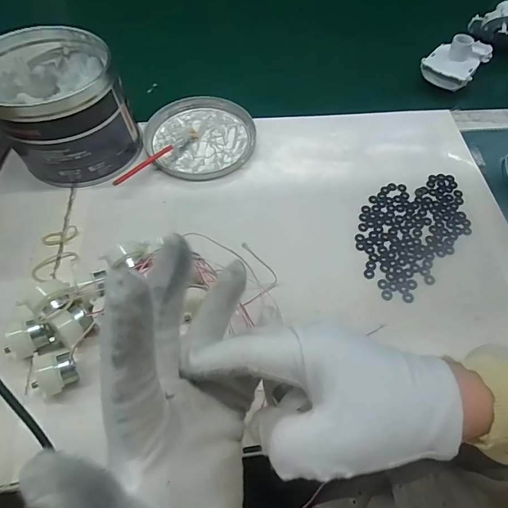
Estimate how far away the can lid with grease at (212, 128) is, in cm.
46.0
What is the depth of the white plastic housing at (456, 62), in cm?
53.4
